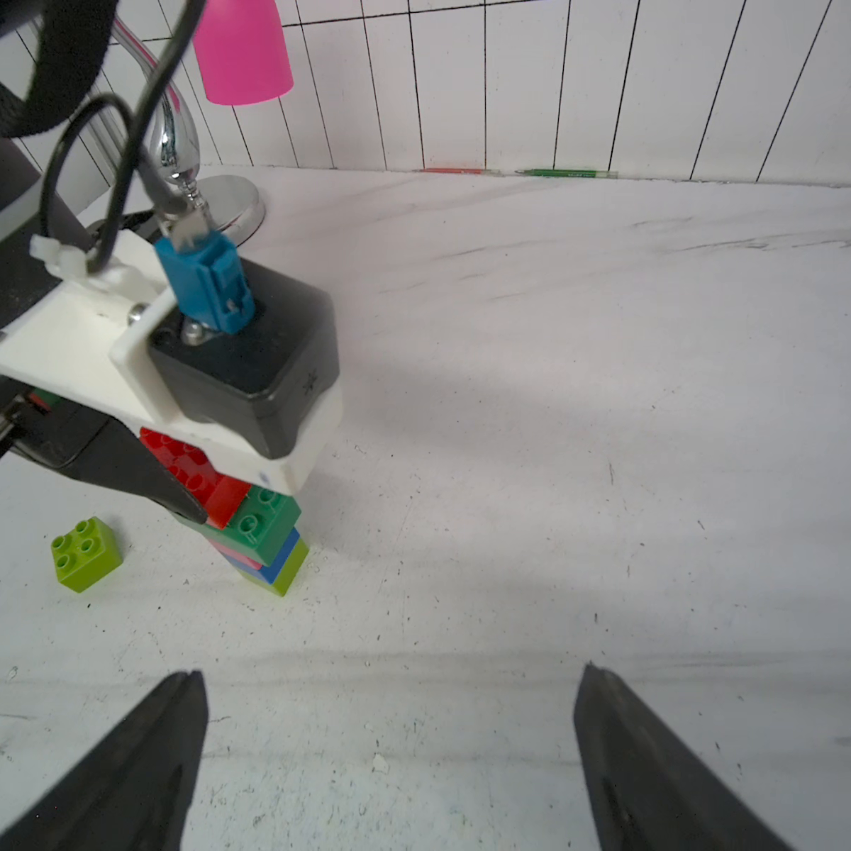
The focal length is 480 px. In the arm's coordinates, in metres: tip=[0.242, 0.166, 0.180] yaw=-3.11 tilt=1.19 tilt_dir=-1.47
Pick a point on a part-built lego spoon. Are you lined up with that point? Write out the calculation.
Part-built lego spoon: at (269, 548)
Spot straight below the gripper: (453, 796)
Offset right in the image ~ -0.081 m
Offset up in the image ~ 0.091 m
Image right, in the arm's axes = (cos(yaw), sin(yaw)) = (cos(-3.11), sin(-3.11)) = (-1.000, -0.032)
Image up, in the arm's axes = (-sin(yaw), cos(yaw)) = (0.032, -1.000)
Move = offset right * image right + offset up * image up = -0.081 * (-1.000, -0.032) + 0.091 * (0.032, -1.000) = (0.084, -0.088) m
New position = tip + move = (0.242, 0.166) + (0.084, -0.088) = (0.326, 0.078) m
Distance to move = sqrt(0.084**2 + (-0.088)**2) = 0.122 m
Lined up (within 0.02 m)? 0.122 >= 0.02, so no
